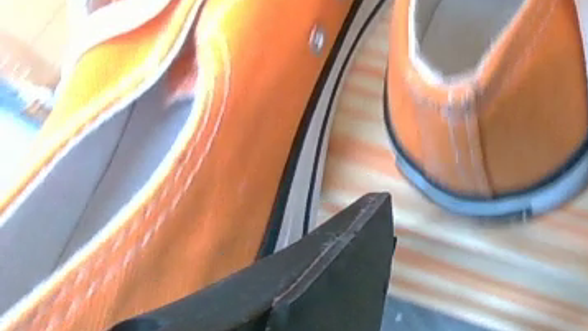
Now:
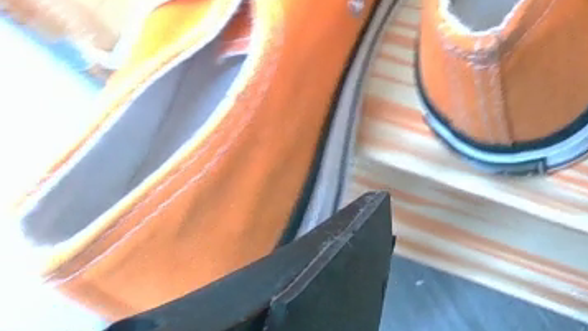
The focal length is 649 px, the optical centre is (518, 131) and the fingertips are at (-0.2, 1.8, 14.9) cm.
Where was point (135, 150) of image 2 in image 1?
[71, 208]
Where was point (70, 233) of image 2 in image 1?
out of view
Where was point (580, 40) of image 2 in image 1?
[565, 78]
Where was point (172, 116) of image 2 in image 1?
[115, 165]
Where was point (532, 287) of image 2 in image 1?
[519, 322]
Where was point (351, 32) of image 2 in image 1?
[313, 68]
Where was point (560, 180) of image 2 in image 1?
[546, 226]
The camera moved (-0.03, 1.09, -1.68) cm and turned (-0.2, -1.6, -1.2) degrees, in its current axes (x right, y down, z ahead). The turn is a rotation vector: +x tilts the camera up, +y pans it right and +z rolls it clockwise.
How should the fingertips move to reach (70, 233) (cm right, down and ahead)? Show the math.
Same point in image 1: out of view, so can't triangulate
Estimated depth: about 13.4 cm
Right of the camera: about -9.4 cm
Down from the camera: about 2.1 cm
Offset = (right, down, depth) - fingertips = (-9.4, 2.1, 13.4) - (-0.2, 1.8, 14.9) = (-9.2, 0.3, -1.5) cm
If I closed now, would that point be between the fingertips? no
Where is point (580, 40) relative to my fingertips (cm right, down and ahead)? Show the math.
Same point in image 1: (565, 78)
Lens distortion: small
With the camera's turn undone = (565, 78) rotated by (0.2, 1.6, 1.2) degrees = (584, 77)
Disparity in y = 77 - 40 = 37 px
Pixels from centre = 77 - 131 = -54 px
Depth = (focal length * move down - pixels from centre * move ahead) / disparity = (649 * 1.09 - (-54) * (-1.68)) / 37 = (707.41 - 90.72) / 37 = 616.69 / 37 = 16.7 cm
Right of the camera = (x - centre x) * depth / focal length = (580 - 518) * 16.7 / 649 = 1.6 cm
Down from the camera = (y - centre y) * depth / focal length = (40 - 131) * 16.7 / 649 = -2.3 cm
Offset = (right, down, depth) - fingertips = (1.6, -2.3, 16.7) - (-0.2, 1.8, 14.9) = (1.8, -4.1, 1.8) cm
If I closed now, would that point be between the fingertips? no
